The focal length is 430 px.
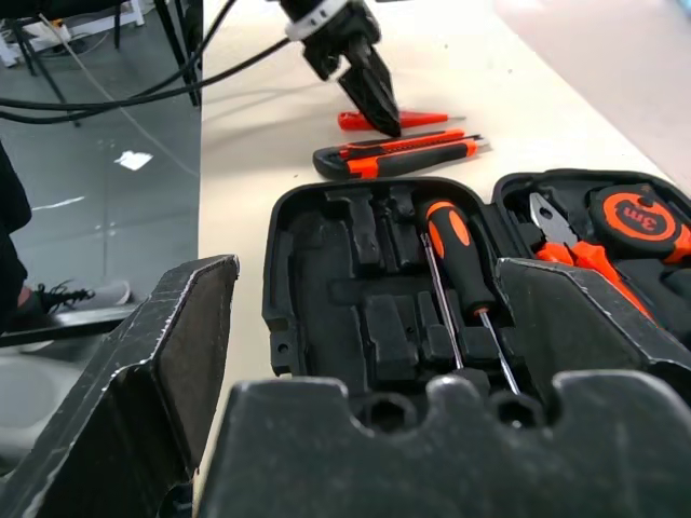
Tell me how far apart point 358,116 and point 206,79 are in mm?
160

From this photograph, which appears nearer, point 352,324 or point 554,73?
point 352,324

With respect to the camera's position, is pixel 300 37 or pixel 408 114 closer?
pixel 300 37

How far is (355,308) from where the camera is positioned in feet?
0.817

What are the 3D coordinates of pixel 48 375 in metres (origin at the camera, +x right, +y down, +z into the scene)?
(-0.257, 0.105, 0.372)

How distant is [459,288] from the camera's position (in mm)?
247

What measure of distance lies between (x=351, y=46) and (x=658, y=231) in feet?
0.806

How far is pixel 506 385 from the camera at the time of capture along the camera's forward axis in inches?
8.38

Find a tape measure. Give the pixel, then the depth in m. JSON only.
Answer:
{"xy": [639, 216], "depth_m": 0.278}

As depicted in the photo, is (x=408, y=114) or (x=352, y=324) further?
(x=408, y=114)

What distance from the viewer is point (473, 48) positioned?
1.586ft

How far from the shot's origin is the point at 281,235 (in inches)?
10.32

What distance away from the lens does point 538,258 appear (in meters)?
0.258

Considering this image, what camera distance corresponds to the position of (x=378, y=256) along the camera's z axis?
10.28 inches

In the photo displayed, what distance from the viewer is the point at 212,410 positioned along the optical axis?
0.079m

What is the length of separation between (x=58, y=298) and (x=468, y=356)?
1094mm

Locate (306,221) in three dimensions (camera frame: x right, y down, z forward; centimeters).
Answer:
(-2.4, -2.2, 28.6)
